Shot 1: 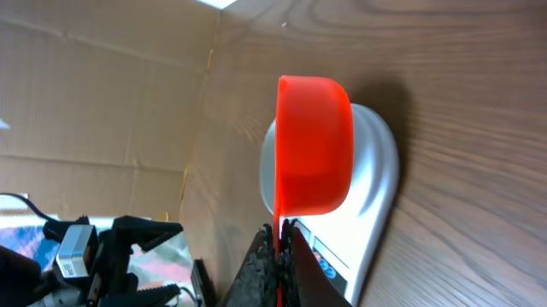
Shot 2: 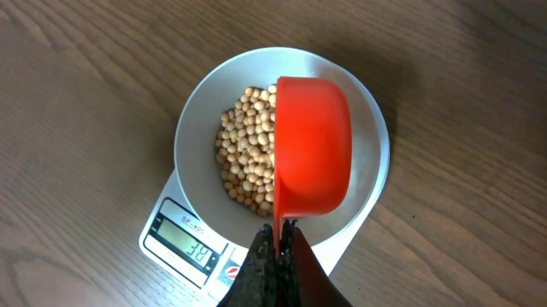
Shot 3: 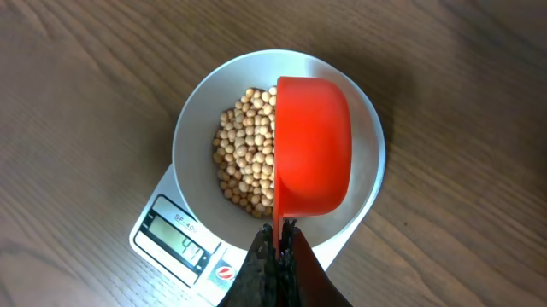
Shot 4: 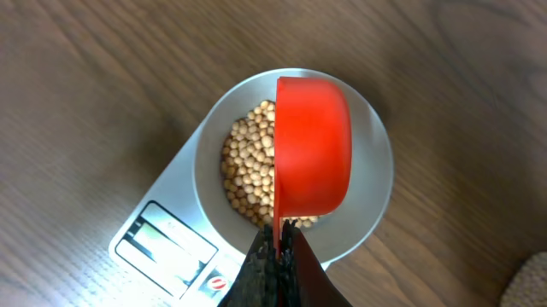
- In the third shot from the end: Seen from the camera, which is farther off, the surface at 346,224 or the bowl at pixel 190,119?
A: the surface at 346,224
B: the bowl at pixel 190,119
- B
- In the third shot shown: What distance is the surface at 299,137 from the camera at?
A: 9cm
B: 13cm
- A
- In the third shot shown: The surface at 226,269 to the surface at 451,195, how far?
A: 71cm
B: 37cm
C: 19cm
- C
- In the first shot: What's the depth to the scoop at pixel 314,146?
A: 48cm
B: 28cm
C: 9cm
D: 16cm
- C
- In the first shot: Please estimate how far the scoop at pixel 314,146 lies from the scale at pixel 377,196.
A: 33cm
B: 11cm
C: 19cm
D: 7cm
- C
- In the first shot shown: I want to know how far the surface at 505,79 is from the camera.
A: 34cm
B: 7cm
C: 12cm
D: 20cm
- D
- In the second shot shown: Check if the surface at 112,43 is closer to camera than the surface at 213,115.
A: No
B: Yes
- A
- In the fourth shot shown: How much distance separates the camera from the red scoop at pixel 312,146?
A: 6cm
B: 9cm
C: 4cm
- B
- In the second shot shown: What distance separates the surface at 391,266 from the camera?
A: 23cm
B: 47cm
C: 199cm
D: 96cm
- A
